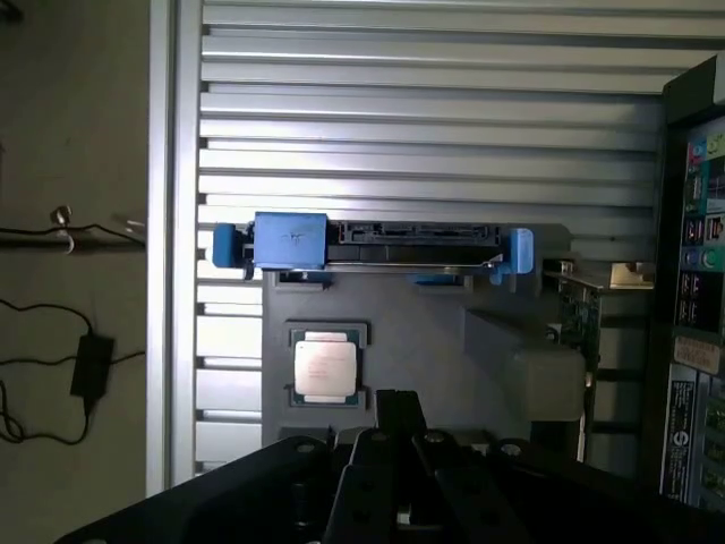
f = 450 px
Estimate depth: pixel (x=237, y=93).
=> 32.2 cm.
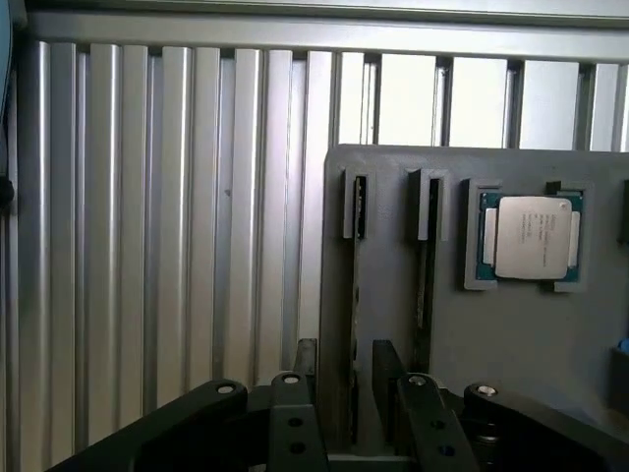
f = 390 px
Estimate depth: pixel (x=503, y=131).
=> 21.8 cm.
